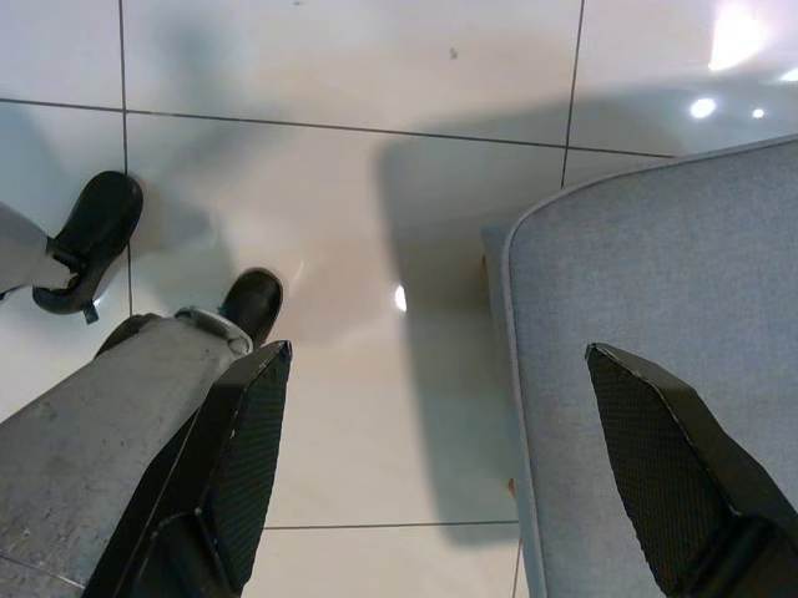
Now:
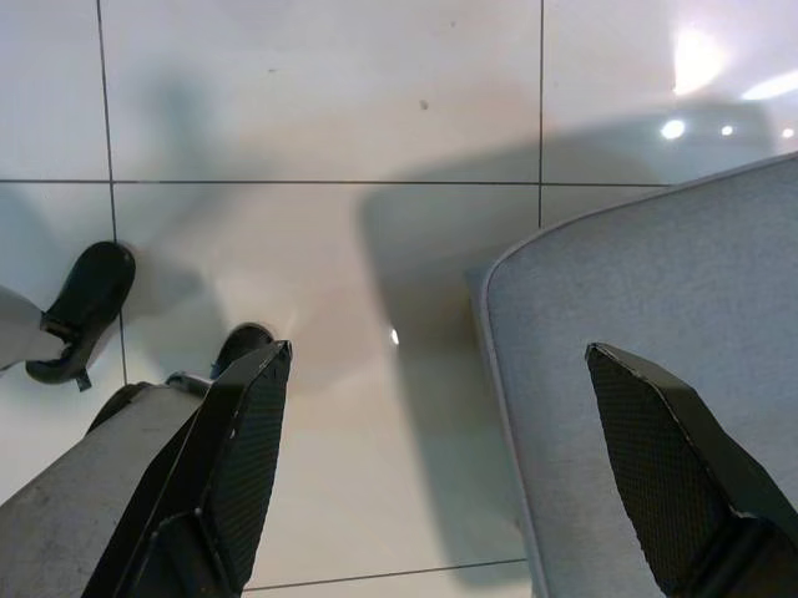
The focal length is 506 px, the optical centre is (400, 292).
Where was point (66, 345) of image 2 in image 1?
[73, 275]
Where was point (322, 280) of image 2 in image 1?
[334, 230]
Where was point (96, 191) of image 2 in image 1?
[107, 118]
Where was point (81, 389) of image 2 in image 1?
[88, 321]
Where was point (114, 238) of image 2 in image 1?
[124, 169]
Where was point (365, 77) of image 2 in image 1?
[394, 18]
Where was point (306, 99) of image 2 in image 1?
[330, 36]
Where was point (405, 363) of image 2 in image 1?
[413, 320]
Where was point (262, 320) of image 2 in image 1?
[271, 267]
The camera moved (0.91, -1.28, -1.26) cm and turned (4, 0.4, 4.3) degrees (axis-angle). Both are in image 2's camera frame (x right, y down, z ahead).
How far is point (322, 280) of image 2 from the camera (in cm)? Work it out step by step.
In image 1: (334, 230)
Lens distortion: small
Without the rotation = (334, 230) rotated by (-4, -0.4, -4.3) degrees = (328, 271)
Disparity in y = 271 - 280 = -9 px, too small to triangulate
Estimated depth ≈ 64.8 cm
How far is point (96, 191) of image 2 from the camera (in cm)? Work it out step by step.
In image 1: (107, 118)
Lens distortion: small
Without the rotation = (107, 118) rotated by (-4, -0.4, -4.3) degrees = (97, 178)
Disparity in y = 178 - 191 = -13 px
Pixels from centre = 178 - 292 = -114 px
Depth = (focal length · move down - pixels from centre · move ahead) / disparity = (506 · (-1.28) - (-114) · (-1.26)) / (-13) = (-647.68 - 143.64) / (-13) = -791.32 / (-13) = 60.9 cm
